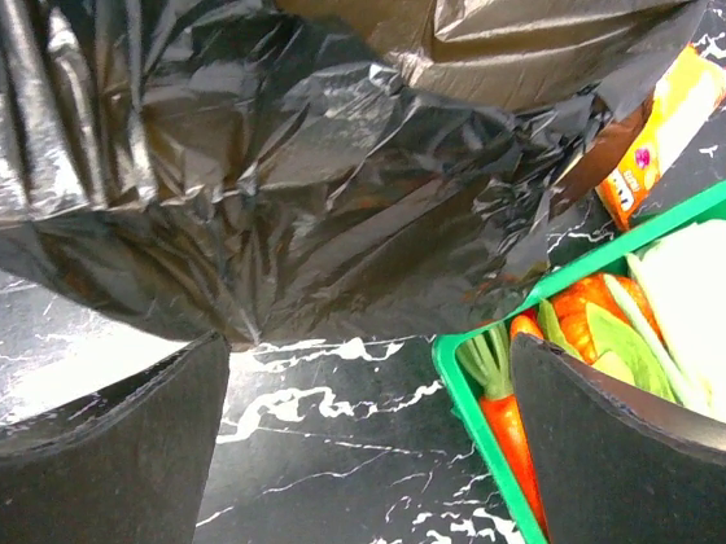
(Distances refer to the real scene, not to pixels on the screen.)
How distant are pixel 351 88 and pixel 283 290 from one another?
5.8cm

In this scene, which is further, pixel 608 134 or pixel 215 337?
pixel 215 337

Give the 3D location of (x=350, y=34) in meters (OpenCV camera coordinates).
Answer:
(-0.002, -0.048, 0.104)

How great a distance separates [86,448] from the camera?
0.076m

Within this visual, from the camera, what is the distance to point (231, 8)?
0.105m

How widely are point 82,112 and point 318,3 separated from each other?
0.067m

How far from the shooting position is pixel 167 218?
0.095 meters

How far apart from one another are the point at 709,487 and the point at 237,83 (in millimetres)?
107

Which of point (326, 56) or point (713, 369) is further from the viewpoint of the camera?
point (713, 369)

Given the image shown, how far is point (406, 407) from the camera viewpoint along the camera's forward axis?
14.33 inches

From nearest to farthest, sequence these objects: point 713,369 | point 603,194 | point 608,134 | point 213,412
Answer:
point 608,134, point 213,412, point 713,369, point 603,194

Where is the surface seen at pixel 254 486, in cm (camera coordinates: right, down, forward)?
(-7.5, 14.9, 34.9)

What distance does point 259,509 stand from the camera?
350 millimetres

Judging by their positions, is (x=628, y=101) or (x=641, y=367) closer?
(x=628, y=101)

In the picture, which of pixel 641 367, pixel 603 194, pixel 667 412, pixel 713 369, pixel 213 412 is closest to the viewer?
pixel 667 412

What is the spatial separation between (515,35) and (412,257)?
0.198 ft

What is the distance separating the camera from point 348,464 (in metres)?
0.358

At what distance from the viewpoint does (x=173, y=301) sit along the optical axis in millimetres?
126

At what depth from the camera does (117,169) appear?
3.54 inches

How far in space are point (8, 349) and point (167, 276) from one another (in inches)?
11.33

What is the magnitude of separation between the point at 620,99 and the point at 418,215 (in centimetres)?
4.6

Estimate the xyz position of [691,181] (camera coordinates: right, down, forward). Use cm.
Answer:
(26.3, -7.2, 39.7)

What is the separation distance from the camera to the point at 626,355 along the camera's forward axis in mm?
295
